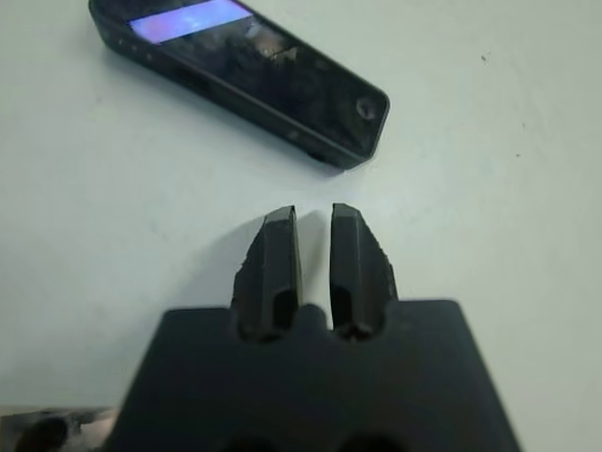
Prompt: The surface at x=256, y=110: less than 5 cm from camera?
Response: No.

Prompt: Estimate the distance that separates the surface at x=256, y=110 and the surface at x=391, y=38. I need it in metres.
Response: Best guess: 0.07 m.

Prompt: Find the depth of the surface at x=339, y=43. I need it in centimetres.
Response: Estimated at 13 cm.

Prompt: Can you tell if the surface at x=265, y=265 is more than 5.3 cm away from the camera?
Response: Yes.

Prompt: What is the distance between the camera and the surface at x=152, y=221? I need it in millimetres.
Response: 103 mm or so.

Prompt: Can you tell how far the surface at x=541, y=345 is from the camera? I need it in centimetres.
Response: The depth is 15 cm.

